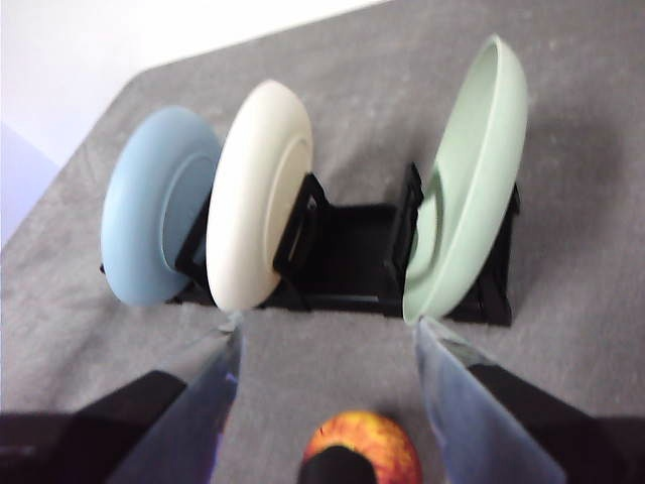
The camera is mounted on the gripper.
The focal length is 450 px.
Query: Can you tell me the distance from the gripper's fingers to the rack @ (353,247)?
[A] 12.5 inches [B] 5.9 inches [C] 18.2 inches [D] 8.6 inches
Result: A
Query: left/right distance from the fingertips to the blue plate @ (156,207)
[A] left: 5.8 inches [B] right: 5.8 inches
Result: A
